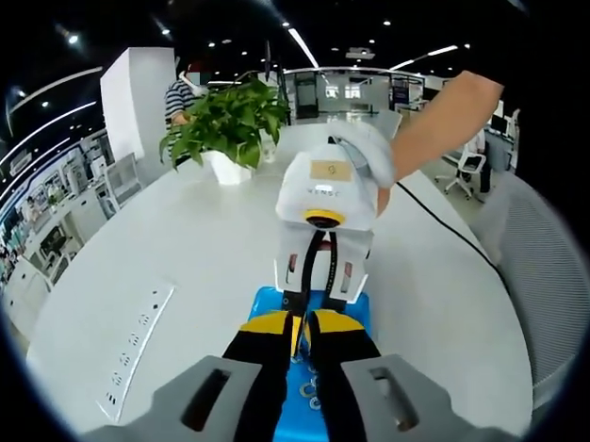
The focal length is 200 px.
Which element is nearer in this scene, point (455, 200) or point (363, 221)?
point (363, 221)

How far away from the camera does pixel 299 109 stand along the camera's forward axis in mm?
5620

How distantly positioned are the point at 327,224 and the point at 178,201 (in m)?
0.601

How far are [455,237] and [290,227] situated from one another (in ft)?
1.119

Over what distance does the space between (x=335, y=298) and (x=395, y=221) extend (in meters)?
0.276

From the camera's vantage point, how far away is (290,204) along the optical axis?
5.01 inches

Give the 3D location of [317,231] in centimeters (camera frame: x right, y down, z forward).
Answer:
(2.0, 0.9, 17.7)

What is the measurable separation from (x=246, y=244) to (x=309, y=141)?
80.0 cm

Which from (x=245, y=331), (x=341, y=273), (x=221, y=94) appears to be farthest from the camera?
(x=221, y=94)

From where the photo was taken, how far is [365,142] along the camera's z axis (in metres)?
0.116

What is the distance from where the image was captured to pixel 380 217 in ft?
1.254

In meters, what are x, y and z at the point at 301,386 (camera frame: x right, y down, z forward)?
(0.005, 0.171, 0.153)

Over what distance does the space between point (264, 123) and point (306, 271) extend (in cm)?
47.3

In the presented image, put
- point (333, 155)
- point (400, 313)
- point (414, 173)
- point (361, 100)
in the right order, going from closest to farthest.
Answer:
1. point (333, 155)
2. point (400, 313)
3. point (414, 173)
4. point (361, 100)

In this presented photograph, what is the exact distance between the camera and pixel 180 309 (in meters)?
0.246

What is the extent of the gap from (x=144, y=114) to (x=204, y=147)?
106.58 inches

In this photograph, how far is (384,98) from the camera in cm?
466.1

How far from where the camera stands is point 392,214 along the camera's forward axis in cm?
38.6

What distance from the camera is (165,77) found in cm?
204.9

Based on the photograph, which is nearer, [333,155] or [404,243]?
[333,155]

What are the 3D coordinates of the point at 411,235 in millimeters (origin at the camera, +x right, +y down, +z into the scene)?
(217, 26, 326)

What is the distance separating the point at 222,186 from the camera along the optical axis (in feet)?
2.016

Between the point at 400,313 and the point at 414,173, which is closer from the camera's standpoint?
the point at 400,313
